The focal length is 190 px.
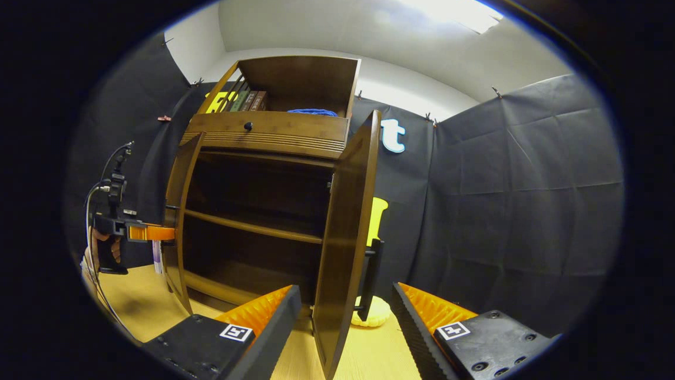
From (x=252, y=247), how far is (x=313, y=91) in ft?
3.16

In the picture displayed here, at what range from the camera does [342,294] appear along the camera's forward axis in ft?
0.66

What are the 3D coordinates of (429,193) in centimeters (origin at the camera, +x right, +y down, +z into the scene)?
(59.9, 1.9, 112.1)

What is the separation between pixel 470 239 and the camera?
71.1cm

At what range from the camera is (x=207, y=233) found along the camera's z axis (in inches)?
28.76

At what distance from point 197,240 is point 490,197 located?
1.35 m

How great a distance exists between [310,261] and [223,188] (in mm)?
600

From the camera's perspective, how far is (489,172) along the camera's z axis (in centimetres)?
69.4

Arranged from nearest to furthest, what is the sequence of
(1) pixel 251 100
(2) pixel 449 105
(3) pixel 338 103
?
(1) pixel 251 100 → (3) pixel 338 103 → (2) pixel 449 105

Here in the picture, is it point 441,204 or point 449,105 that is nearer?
point 441,204

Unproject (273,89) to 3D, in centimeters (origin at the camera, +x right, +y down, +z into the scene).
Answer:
(-36.3, -64.7, 88.5)

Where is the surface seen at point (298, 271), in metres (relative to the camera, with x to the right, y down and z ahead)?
(-0.190, 0.439, 0.805)

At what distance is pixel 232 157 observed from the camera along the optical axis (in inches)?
21.14

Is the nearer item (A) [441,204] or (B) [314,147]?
(B) [314,147]

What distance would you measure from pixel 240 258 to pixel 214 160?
21.49 inches

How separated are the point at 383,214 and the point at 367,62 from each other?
1.98 metres

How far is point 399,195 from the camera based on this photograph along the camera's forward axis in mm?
1129

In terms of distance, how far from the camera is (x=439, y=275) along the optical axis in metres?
0.82

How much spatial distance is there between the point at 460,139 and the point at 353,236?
1.12 m

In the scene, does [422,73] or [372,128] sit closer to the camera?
[372,128]

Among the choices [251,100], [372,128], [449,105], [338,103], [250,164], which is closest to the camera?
[372,128]

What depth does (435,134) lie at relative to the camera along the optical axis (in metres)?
1.21

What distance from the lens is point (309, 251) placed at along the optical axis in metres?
0.83
